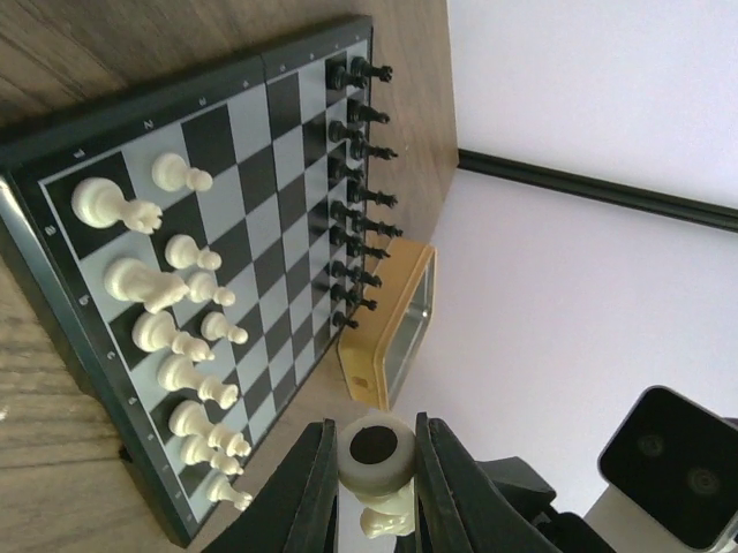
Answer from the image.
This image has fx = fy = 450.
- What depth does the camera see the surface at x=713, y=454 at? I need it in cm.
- It's 15.0 cm away.
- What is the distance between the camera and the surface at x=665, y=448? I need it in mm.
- Roughly 160 mm from the viewpoint.
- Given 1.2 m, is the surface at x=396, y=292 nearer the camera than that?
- yes
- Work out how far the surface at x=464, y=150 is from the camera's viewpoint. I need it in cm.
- Roughly 89.5 cm.
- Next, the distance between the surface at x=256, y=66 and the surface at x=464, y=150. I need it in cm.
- The distance is about 72.5 cm.
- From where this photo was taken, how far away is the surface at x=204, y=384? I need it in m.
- Close to 0.220 m.
